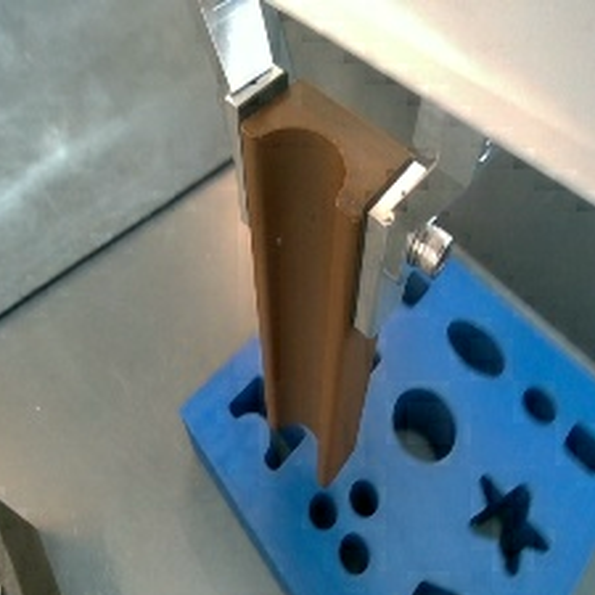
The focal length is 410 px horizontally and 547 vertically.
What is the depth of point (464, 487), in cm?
25.8
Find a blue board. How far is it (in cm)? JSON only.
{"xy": [461, 379], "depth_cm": 29.3}
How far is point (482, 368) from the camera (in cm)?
32.8
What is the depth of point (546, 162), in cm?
6.7
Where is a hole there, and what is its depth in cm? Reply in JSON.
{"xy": [469, 342], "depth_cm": 32.7}
